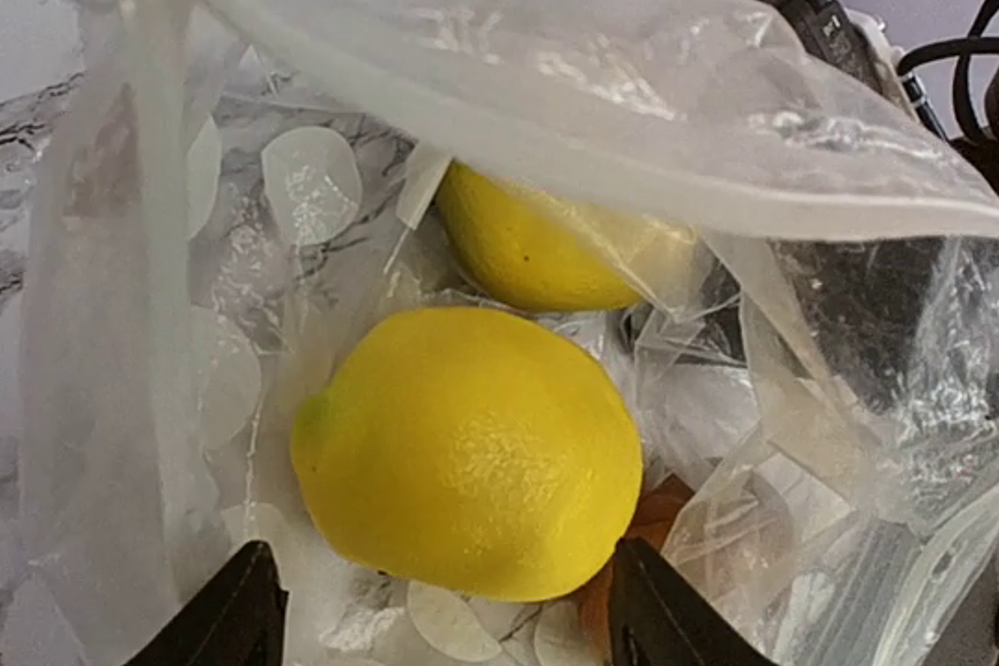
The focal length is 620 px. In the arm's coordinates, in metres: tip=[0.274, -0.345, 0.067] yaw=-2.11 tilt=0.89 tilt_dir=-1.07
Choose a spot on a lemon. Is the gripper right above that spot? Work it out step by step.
Lemon: at (467, 456)
Going straight down, the gripper lands at: (391, 554)
Gap right in the picture ≈ 0.009 m
Gap up in the picture ≈ 0.020 m
Picture right, in the arm's axes = (cos(yaw), sin(yaw)) = (cos(-2.11), sin(-2.11)) = (-0.513, -0.858)
Picture up, in the arm's axes = (-sin(yaw), cos(yaw)) = (0.858, -0.513)
Move = gap right · picture right + gap up · picture up = 0.009 · (-0.513, -0.858) + 0.020 · (0.858, -0.513) = (0.013, -0.018) m
Target = tip + move = (0.274, -0.345) + (0.013, -0.018) = (0.287, -0.363) m
Distance to move = √(0.013² + (-0.018)²) = 0.022 m
Lined up (within 0.02 m)? 0.022 ≥ 0.02, so no
